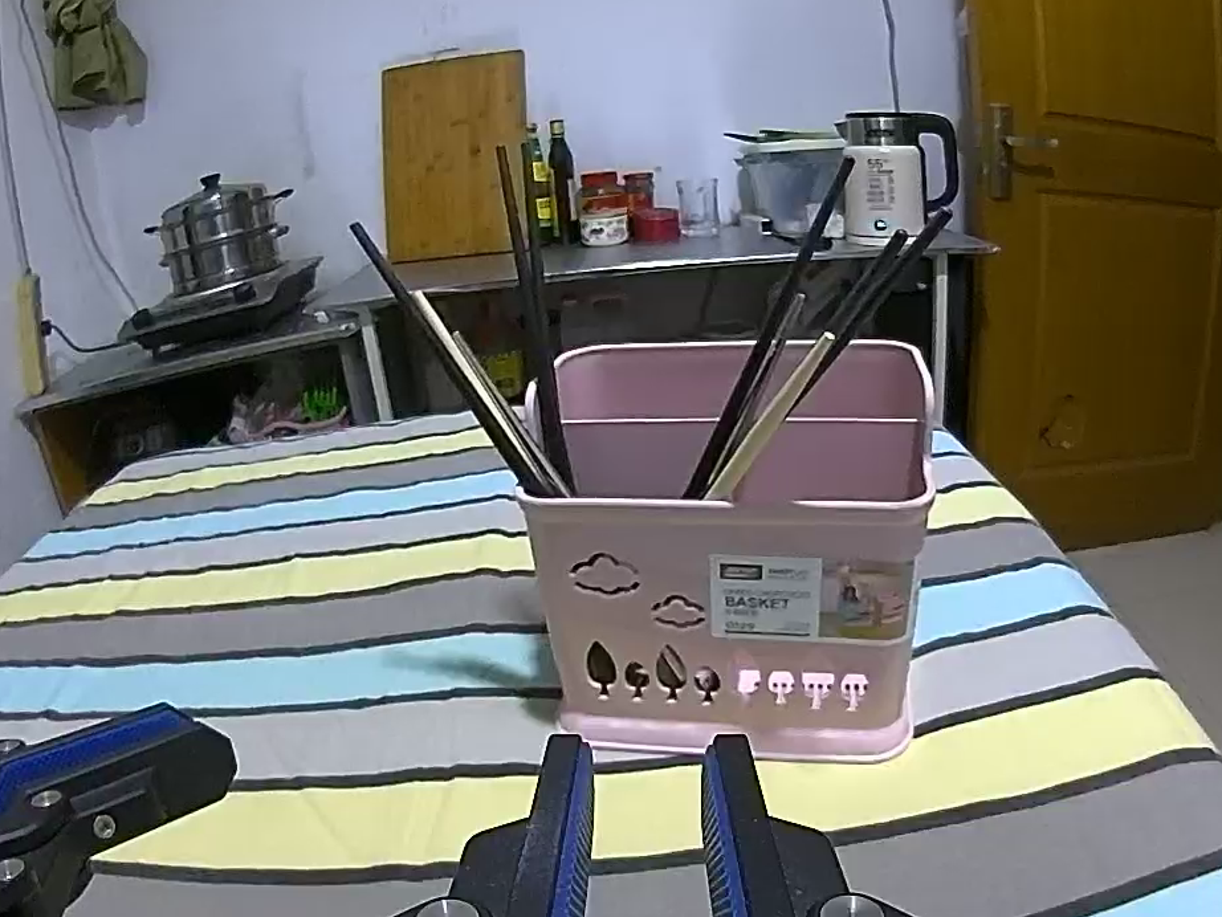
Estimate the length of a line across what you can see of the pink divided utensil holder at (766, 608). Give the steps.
Real size ~ 13.6 cm
Edge pixels: (533, 550), (919, 550)
Size in the image = 919 - 533 = 386 px
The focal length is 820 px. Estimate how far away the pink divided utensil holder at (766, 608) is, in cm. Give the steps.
Depth = focal length * real size / size in the image = 820 * 13.6 / 386 = 28.9 cm
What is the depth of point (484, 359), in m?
1.623
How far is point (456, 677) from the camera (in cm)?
37.4
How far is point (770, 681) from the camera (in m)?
0.300
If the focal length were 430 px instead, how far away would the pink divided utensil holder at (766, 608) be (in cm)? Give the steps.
Depth = focal length * real size / size in the image = 430 * 13.6 / 386 = 15.2 cm
